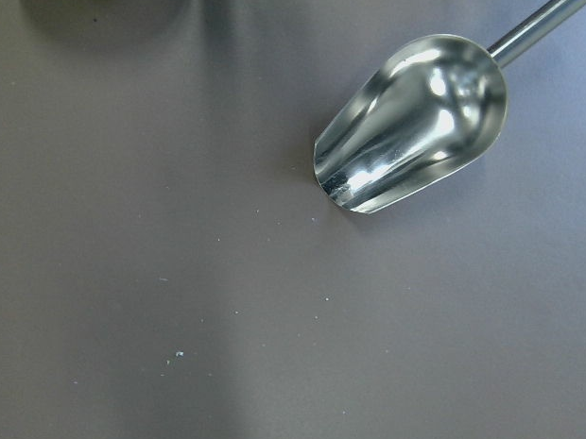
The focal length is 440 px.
The z-distance from the camera to pixel [231, 107] is thirty-four centimetres.
Pixel [532, 261] has a depth from the camera of thirty-five centimetres.
The estimated depth of pixel [19, 33] from the camera is thirty-four centimetres.
As the crow flies, pixel [532, 261] to pixel [385, 183] is fourteen centimetres.
Measured in 3D, the distance from pixel [231, 107] to pixel [3, 213] is nineteen centimetres.
